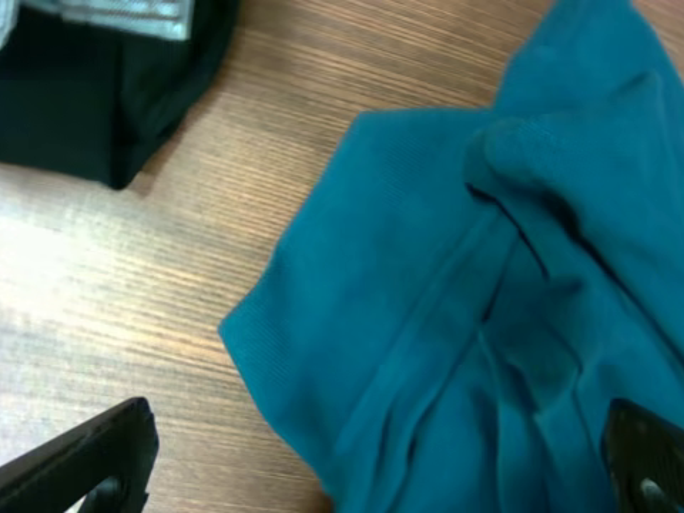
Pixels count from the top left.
[request] Tell me the distance between the camera and the spot at (x=151, y=214). Roughly is fine.
[reply] 189 millimeters
[request] Where along the depth axis is the spot at (x=6, y=190), counting from the camera? Roughly is fine.
[reply] 182 millimeters
[request] Which lies at a shorter distance from the camera: the spot at (x=141, y=23) or the spot at (x=584, y=245)?
[reply] the spot at (x=141, y=23)
[request] Please verify whether the lens is less than 300 millimeters from the spot at (x=529, y=338).
[reply] yes
[request] How far back from the lens is the spot at (x=627, y=455)? Roughly is fine.
[reply] 82 millimeters
[request] please estimate depth for the spot at (x=542, y=128)
Roughly is fine.
[reply] 188 millimeters
